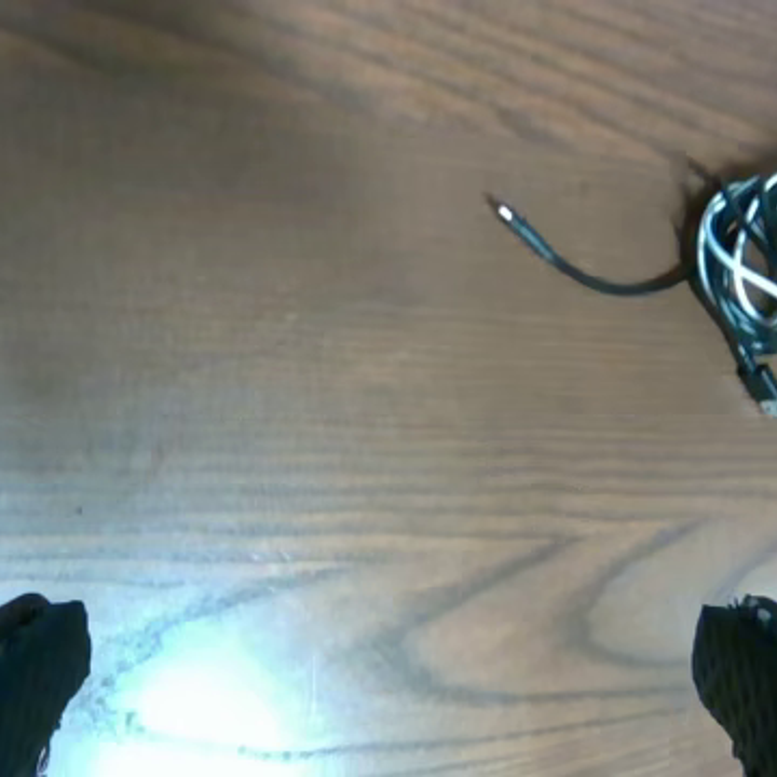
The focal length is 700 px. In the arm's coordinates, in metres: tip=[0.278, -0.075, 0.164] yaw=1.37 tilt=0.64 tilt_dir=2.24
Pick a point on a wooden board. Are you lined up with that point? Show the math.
Wooden board: pixel (150, 359)
Where the gripper would land if lowered vertically: (183, 491)
Offset right in the picture ≈ -0.013 m
Offset up in the picture ≈ 0.047 m
Picture right, in the arm's axes = (cos(yaw), sin(yaw)) = (cos(1.37), sin(1.37)) = (0.199, 0.980)
Picture up, in the arm's axes = (-sin(yaw), cos(yaw)) = (-0.980, 0.199)
Move = offset right · picture right + offset up · picture up = -0.013 · (0.199, 0.980) + 0.047 · (-0.980, 0.199) = (-0.049, -0.003) m
New position = tip + move = (0.278, -0.075) + (-0.049, -0.003) = (0.229, -0.078) m
Distance to move = √((-0.049)² + (-0.003)²) = 0.049 m
Lined up (within 0.02 m)? 0.049 ≥ 0.02, so no
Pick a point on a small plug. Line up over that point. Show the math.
Small plug: pixel (760, 378)
Where the gripper would land if lowered vertically: (183, 491)
Offset right in the picture ≈ 0.285 m
Offset up in the picture ≈ 0.048 m
Picture right, in the arm's axes = (cos(yaw), sin(yaw)) = (cos(1.37), sin(1.37)) = (0.199, 0.980)
Picture up, in the arm's axes = (-sin(yaw), cos(yaw)) = (-0.980, 0.199)
Move = offset right · picture right + offset up · picture up = 0.285 · (0.199, 0.980) + 0.048 · (-0.980, 0.199) = (0.010, 0.289) m
New position = tip + move = (0.278, -0.075) + (0.010, 0.289) = (0.288, 0.214) m
Distance to move = √(0.010² + 0.289²) = 0.289 m
Lined up before the move (within 0.02 m)? 0.289 ≥ 0.02, so no
